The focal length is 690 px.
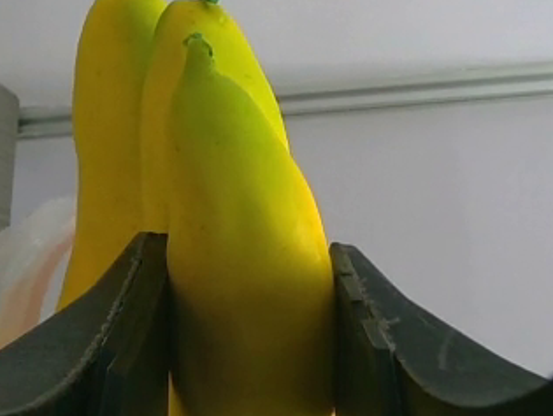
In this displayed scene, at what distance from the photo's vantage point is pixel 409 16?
63.0 centimetres

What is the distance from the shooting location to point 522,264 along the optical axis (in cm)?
72.5

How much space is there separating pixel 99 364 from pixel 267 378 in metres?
0.037

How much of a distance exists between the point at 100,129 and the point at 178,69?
2.8cm

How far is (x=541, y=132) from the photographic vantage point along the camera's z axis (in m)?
0.747

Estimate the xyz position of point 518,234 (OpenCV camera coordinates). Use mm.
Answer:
(255, 27, 731)

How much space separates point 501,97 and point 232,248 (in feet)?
2.313

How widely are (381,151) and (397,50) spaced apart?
0.122 meters

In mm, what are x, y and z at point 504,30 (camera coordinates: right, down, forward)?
(221, -172, 663)

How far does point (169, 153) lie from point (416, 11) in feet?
1.816

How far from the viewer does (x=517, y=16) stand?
2.089 feet

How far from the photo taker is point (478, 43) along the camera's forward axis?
0.686m

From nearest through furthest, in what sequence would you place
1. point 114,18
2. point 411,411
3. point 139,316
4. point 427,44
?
point 411,411 → point 139,316 → point 114,18 → point 427,44

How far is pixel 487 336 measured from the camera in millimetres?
716

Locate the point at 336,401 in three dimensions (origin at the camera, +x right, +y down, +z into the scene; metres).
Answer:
(0.011, 0.037, 0.134)

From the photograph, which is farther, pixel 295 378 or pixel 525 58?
pixel 525 58

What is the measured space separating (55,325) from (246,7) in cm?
54.5

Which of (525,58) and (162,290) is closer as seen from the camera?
(162,290)

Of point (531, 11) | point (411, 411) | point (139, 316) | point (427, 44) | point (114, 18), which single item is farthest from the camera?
point (427, 44)

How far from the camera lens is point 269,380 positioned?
113 millimetres

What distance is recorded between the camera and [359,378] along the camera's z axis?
0.108 meters

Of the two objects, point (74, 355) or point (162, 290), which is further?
point (162, 290)

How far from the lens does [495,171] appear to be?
0.747m
